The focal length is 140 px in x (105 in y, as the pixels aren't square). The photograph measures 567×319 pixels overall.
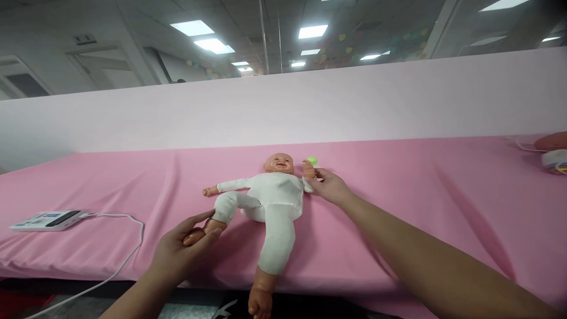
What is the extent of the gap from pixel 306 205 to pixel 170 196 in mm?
474

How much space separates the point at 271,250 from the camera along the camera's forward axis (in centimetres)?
25.6

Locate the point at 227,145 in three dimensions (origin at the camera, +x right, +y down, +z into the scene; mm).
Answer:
(-385, -127, 955)

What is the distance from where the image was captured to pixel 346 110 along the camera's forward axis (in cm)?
117.4

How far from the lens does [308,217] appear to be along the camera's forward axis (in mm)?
378

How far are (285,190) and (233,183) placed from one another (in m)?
0.19

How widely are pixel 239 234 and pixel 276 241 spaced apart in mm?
118

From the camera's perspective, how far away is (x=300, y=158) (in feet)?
2.35

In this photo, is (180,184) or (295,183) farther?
(180,184)

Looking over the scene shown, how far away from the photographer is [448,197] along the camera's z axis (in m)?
0.44

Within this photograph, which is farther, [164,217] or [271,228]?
[164,217]

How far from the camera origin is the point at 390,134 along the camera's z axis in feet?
4.49

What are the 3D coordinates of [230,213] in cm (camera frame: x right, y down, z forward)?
(-11.2, 15.0, 29.4)

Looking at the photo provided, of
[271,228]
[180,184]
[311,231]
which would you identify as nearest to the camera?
[271,228]

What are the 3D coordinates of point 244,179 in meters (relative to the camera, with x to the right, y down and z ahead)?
(-0.138, 0.096, 0.494)

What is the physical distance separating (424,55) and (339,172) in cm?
229.9

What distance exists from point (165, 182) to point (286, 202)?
0.54 meters

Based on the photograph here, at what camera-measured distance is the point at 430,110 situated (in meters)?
1.61

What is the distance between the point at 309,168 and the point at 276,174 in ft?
0.38

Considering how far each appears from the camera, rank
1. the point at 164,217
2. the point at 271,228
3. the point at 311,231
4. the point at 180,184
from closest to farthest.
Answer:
the point at 271,228 → the point at 311,231 → the point at 164,217 → the point at 180,184

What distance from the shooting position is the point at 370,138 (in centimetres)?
124.3

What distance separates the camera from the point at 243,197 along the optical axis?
1.086ft

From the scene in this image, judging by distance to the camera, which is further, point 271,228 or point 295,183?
point 295,183
